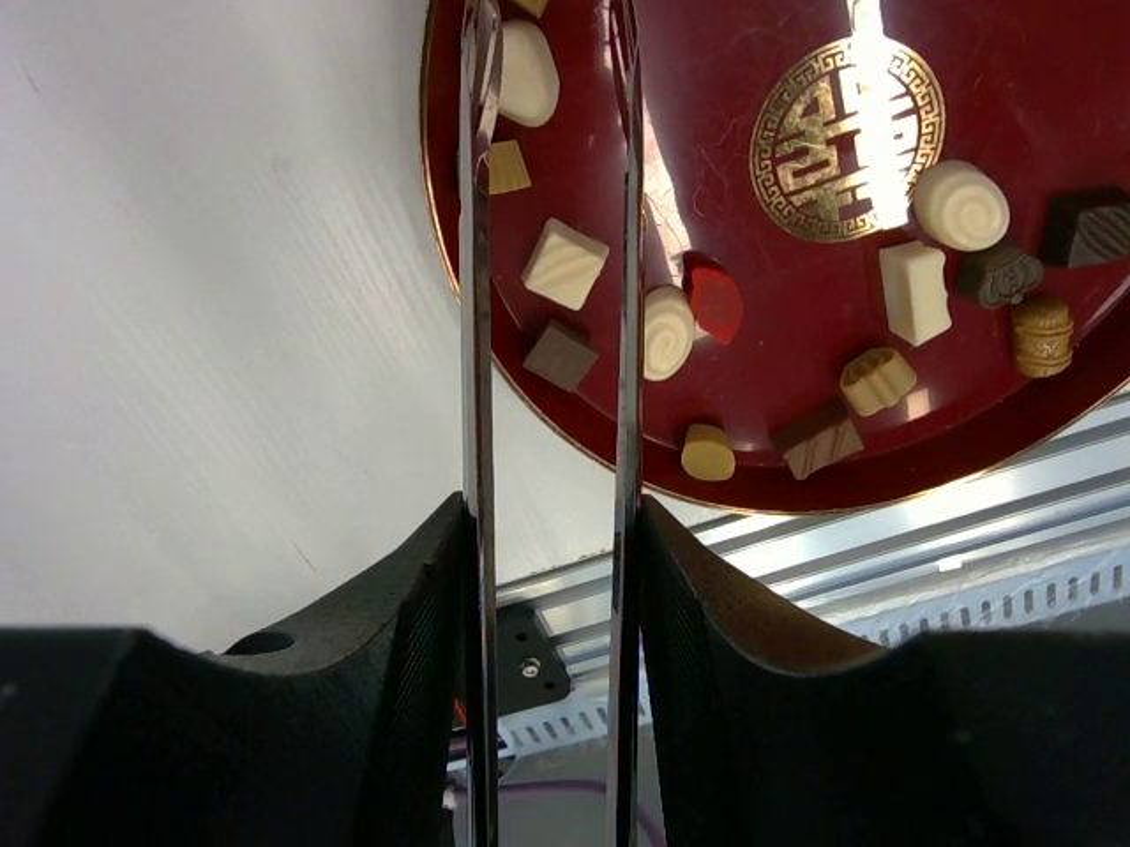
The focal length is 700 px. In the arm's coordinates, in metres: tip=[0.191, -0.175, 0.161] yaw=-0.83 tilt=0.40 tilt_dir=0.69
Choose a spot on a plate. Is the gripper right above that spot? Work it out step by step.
Plate: at (1010, 87)
Where the gripper would land: (547, 308)
Gap right in the image ≈ 0.163 m
Gap up in the image ≈ 0.081 m
Image right, in the arm's axes = (cos(yaw), sin(yaw)) = (cos(-0.83), sin(-0.83)) = (0.675, -0.738)
Image up, in the arm's axes = (-sin(yaw), cos(yaw)) = (0.738, 0.675)
Move = gap right × image right + gap up × image up = 0.163 × (0.675, -0.738) + 0.081 × (0.738, 0.675) = (0.170, -0.066) m
Target = tip + move = (0.191, -0.175) + (0.170, -0.066) = (0.361, -0.241) m
Length of the move = √(0.170² + (-0.066)²) = 0.182 m
Lined up (within 0.02 m)? 0.182 ≥ 0.02, so no
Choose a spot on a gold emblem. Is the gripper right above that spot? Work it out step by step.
Gold emblem: at (818, 163)
Where the gripper would land: (547, 308)
Gap right in the image ≈ 0.099 m
Gap up in the image ≈ 0.055 m
Image right, in the arm's axes = (cos(yaw), sin(yaw)) = (cos(-0.83), sin(-0.83)) = (0.675, -0.738)
Image up, in the arm's axes = (-sin(yaw), cos(yaw)) = (0.738, 0.675)
Move = gap right × image right + gap up × image up = 0.099 × (0.675, -0.738) + 0.055 × (0.738, 0.675) = (0.107, -0.036) m
Target = tip + move = (0.191, -0.175) + (0.107, -0.036) = (0.298, -0.211) m
Length of the move = √(0.107² + (-0.036)²) = 0.113 m
Lined up (within 0.02 m)? 0.113 ≥ 0.02, so no
